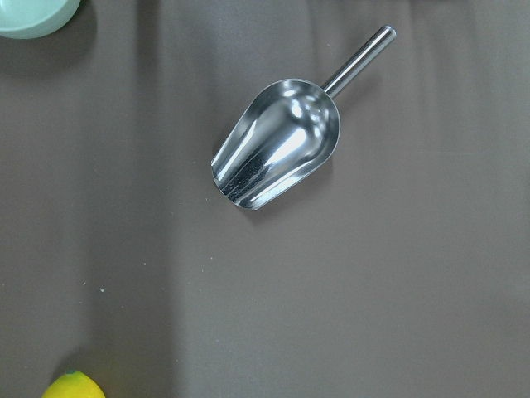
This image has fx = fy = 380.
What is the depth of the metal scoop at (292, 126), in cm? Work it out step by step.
Physical span ≈ 23.8 cm
Edges: (225, 194), (392, 27)
Apparent span = √((392 − 225)² + (194 − 27)²) = 236 px
Depth = focal length × physical span / apparent span = 380 × 23.8 / 236 = 38.3 cm
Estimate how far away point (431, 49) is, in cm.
44.4
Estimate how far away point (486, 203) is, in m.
0.435
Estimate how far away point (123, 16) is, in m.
0.421
